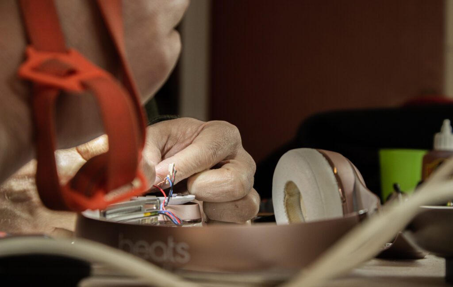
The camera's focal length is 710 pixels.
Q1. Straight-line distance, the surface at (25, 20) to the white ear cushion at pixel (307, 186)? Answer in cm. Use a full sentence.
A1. The Euclidean distance from the surface at (25, 20) to the white ear cushion at pixel (307, 186) measures 29.1 cm.

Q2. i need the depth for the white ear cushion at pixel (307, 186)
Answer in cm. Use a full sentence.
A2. From the viewpoint of this photo, the white ear cushion at pixel (307, 186) is 66.7 cm away.

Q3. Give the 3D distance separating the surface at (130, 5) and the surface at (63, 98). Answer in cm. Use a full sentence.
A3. The 3D distance between the surface at (130, 5) and the surface at (63, 98) comes to 10.4 cm.

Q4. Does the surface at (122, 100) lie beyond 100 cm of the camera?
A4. no

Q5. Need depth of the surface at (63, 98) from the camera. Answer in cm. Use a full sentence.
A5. The estimated depth of the surface at (63, 98) from the camera is 60.8 cm.

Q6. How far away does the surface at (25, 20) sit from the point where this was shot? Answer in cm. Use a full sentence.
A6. The camera is separated from the surface at (25, 20) by 59.0 cm.

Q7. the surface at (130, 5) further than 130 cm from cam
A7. no

